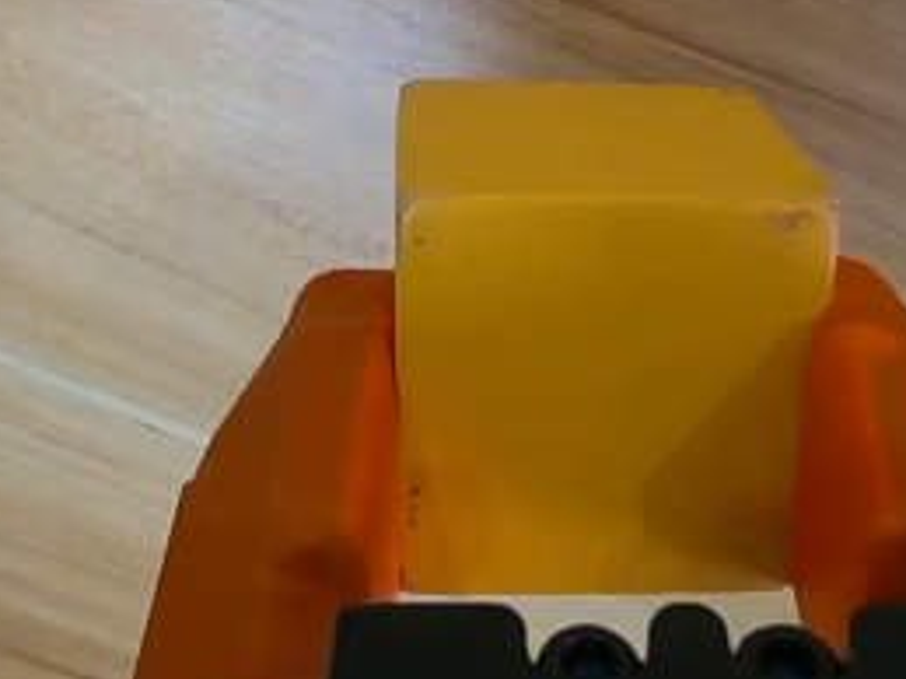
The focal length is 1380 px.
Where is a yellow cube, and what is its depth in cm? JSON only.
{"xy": [613, 243], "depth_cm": 12.2}
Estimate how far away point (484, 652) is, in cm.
7.9
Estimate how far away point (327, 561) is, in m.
0.101
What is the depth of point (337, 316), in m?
0.130
